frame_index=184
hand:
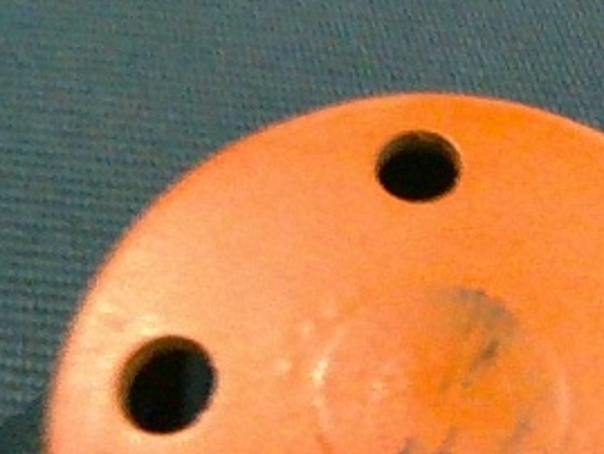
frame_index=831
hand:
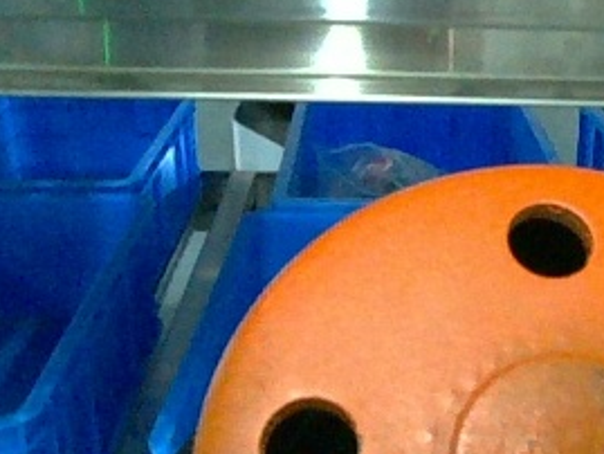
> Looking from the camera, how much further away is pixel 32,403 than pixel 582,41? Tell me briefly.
Roughly 32.1 centimeters farther from the camera.
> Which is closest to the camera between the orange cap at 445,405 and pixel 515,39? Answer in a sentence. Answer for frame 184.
The orange cap at 445,405 sits closer.
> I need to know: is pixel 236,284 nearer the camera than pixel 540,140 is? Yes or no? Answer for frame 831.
Yes
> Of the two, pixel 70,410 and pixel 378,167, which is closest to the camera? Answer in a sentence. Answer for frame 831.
That's pixel 70,410.
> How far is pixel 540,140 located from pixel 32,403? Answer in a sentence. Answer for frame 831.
It's about 73.0 centimeters.
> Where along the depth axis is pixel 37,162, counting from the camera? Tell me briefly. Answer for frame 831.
About 144.6 centimeters.
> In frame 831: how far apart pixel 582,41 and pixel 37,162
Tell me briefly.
Somewhere around 121.9 centimeters.
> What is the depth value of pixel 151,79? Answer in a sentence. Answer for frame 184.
That's 16.8 centimeters.
